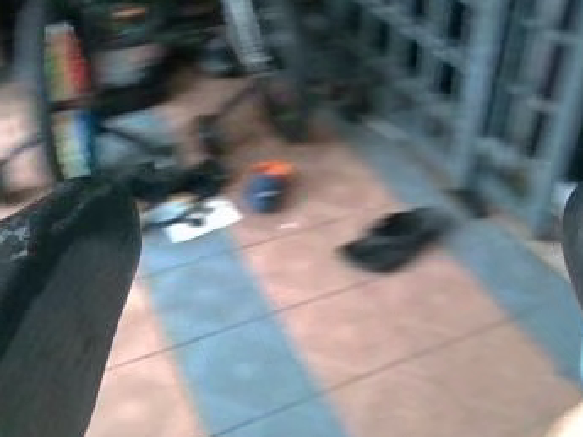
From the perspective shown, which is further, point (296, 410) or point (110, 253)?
point (296, 410)

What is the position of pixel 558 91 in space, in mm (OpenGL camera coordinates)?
(440, 208, -1093)

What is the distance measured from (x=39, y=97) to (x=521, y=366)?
0.871 metres

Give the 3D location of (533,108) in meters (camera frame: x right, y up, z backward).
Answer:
(0.419, 0.190, -1.154)

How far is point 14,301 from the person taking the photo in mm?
67

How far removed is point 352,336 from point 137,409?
345 mm

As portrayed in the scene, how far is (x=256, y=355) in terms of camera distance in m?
1.086

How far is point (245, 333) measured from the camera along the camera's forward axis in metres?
1.116

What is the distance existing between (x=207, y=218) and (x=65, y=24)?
448 mm

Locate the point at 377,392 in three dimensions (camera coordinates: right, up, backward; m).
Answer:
(0.130, -0.259, -1.033)

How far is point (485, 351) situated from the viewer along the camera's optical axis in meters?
1.078

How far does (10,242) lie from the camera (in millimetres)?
74

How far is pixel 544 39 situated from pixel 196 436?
32.36 inches

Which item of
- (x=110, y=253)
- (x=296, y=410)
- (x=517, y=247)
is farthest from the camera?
(x=517, y=247)

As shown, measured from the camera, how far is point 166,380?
1052 millimetres

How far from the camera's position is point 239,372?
1063 mm

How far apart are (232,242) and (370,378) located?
0.375 metres

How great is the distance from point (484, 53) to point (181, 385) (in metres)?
0.745

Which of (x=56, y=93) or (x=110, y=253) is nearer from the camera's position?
(x=110, y=253)

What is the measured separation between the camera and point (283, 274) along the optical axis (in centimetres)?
121.1

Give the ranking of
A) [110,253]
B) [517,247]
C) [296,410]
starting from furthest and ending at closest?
[517,247], [296,410], [110,253]

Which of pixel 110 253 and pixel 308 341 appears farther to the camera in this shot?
pixel 308 341

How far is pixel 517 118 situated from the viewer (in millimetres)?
1206
